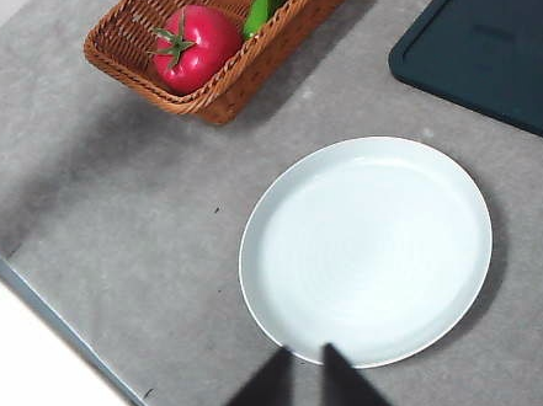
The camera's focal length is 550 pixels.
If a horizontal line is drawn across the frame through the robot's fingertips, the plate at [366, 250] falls above it.
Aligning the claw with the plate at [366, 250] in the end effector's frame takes 4 cm right and 9 cm down.
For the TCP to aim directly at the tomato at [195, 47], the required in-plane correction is 10 cm left and 5 cm up.
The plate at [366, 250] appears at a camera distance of 41 cm.
